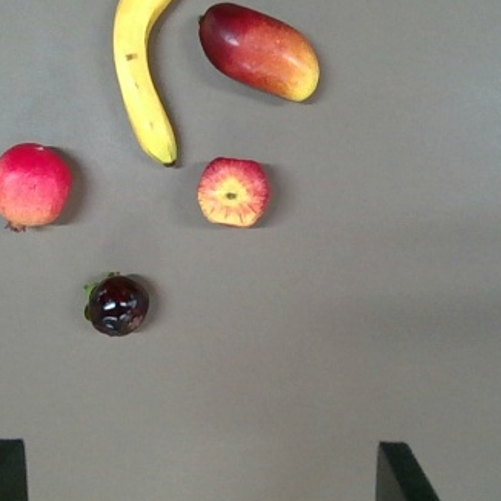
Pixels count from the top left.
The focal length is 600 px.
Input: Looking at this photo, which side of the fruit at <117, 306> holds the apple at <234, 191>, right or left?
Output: right
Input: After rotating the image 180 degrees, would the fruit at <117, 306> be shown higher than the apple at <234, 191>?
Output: yes
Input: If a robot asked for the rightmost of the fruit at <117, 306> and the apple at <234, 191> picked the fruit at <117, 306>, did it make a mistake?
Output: yes
